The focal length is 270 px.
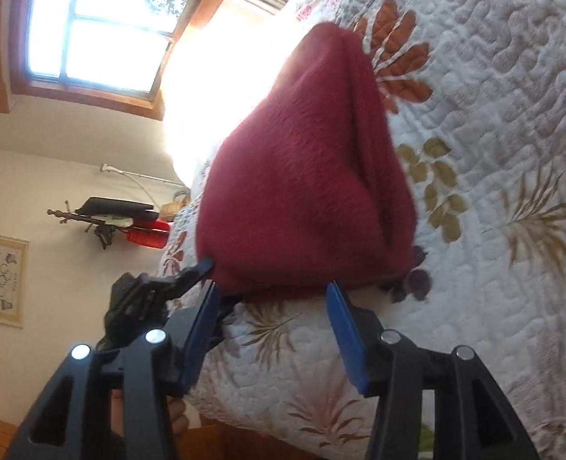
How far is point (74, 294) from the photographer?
6.078ft

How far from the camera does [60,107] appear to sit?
1593 millimetres

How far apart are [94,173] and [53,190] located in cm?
55.0

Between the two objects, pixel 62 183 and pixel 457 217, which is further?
pixel 62 183

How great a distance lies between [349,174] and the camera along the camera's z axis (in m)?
0.166

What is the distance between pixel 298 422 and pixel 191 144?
2587 millimetres

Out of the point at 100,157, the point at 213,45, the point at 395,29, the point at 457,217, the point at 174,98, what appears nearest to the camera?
the point at 457,217

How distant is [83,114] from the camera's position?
5.814ft

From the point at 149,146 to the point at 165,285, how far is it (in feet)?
8.835

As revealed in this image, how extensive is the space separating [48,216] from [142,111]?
1485mm

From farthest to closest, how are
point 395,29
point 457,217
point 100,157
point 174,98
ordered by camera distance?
point 100,157, point 174,98, point 395,29, point 457,217

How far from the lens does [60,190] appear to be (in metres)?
2.069

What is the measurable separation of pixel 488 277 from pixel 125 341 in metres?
0.278

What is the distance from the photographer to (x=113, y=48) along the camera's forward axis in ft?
4.674

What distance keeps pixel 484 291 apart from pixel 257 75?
3.574 feet

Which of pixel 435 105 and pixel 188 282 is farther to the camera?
pixel 188 282

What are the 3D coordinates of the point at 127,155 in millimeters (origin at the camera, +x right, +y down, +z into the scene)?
(-1681, -800, 2408)

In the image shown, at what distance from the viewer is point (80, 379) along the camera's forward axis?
0.052 meters

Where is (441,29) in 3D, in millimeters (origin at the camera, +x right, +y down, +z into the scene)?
(138, -168, 143)

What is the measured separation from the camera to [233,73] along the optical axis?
1.301m

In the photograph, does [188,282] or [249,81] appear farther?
[249,81]

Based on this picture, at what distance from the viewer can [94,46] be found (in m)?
1.326

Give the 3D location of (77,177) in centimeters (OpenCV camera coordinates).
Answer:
(-228.4, -56.5, 222.9)
